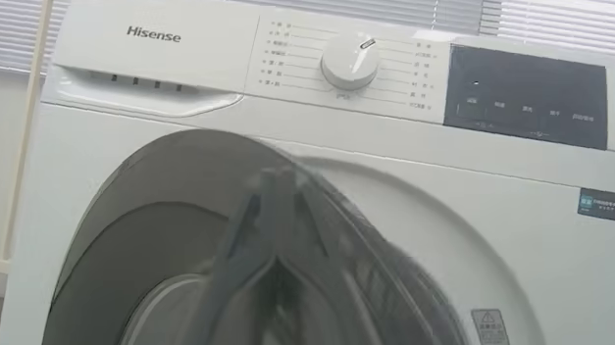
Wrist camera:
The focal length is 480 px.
Q: what depth is pixel (10, 163) at
A: Estimated at 125.1 cm.
Q: How far does the camera sit from pixel (578, 245)?
A: Its depth is about 46.6 cm.
Q: Under 80 cm from the camera, pixel (402, 215)? Yes or no?
A: Yes
Q: Say the depth of pixel (609, 140).
A: I'd estimate 46.0 cm.
Q: which of pixel (423, 64) and pixel (8, 95) does the camera see from farther away
A: pixel (8, 95)
Q: Find the depth of pixel (385, 75).
A: Its depth is about 45.8 cm.
Q: Give me the direct distance from pixel (385, 75) to pixel (423, 64).
A: roughly 3.7 cm
Q: How far are pixel (10, 163) and pixel (8, 95) from each other?
A: Estimated: 17.8 cm.
